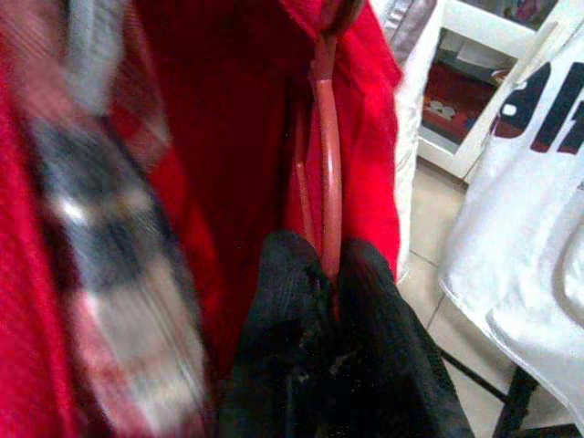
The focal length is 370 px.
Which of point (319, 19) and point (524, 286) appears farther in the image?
point (524, 286)

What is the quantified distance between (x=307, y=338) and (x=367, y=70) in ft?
0.26

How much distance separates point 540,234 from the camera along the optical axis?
442 millimetres

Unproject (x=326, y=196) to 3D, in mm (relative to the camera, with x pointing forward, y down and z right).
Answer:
(93, -5, 8)

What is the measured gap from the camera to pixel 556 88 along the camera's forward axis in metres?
0.39

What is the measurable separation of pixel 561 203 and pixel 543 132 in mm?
84

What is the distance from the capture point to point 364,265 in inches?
3.08

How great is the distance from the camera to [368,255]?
0.271ft

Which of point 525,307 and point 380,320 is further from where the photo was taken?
point 525,307

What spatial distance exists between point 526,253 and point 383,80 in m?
0.45

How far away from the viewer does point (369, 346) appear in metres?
0.06

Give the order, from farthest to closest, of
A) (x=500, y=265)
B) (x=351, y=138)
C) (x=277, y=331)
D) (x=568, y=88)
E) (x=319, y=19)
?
(x=500, y=265)
(x=568, y=88)
(x=351, y=138)
(x=319, y=19)
(x=277, y=331)

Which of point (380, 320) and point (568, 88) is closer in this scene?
point (380, 320)

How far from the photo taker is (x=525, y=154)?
0.43m

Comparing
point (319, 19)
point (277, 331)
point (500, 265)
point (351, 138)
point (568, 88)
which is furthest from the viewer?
point (500, 265)

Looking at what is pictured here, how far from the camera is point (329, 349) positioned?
0.07m

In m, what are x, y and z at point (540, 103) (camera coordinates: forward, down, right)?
(0.402, -0.125, 0.274)

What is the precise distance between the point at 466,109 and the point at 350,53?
1.03 meters

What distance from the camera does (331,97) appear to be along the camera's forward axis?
10.2cm

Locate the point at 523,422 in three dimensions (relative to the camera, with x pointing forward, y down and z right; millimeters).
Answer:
(725, 410, 459)

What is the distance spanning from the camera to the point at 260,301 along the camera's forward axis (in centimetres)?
6.9

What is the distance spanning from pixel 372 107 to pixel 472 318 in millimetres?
513
